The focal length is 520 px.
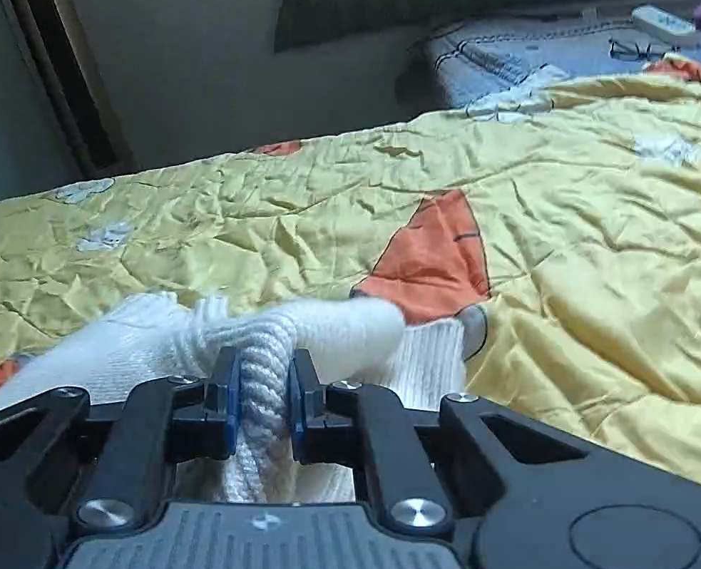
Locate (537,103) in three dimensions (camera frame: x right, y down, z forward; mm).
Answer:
(226, -204, 574)

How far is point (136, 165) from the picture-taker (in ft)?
4.634

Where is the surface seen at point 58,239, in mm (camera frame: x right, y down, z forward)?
(-345, -49, 562)

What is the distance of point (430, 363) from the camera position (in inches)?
8.62

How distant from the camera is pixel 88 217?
23.35 inches

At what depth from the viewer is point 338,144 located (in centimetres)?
61.2

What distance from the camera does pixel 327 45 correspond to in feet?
4.230

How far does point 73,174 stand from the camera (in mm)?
1511

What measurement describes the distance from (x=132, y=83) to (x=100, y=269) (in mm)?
1127

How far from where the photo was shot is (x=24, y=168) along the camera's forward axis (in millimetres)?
1288

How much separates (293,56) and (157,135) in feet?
1.564

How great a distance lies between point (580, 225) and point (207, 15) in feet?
4.073

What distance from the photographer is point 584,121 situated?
20.23 inches

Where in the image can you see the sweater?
(271, 363)

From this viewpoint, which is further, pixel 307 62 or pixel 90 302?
pixel 307 62

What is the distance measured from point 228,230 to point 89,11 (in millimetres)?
1210

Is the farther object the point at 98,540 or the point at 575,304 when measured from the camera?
the point at 575,304

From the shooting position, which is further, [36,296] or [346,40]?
[346,40]
